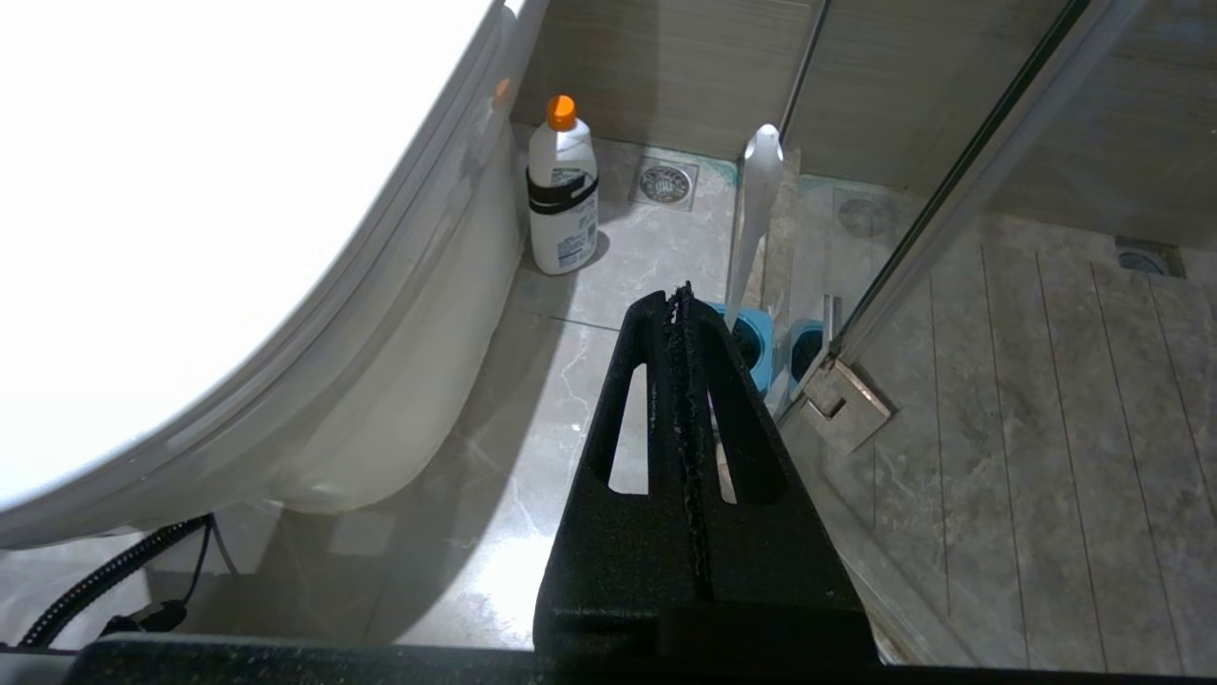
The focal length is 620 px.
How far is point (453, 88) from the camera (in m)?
0.42
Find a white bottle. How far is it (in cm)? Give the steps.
Pixel: (561, 194)
Opposite edges: (526, 185), (598, 185)
Size in pixels = 598 − 526 = 72 px
Physical size ≈ 8.5 cm
Distance = focal length × physical size / size in pixels = 620 × 8.5 / 72 = 73.2 cm
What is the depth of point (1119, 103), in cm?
23.1
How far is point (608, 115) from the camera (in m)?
0.93
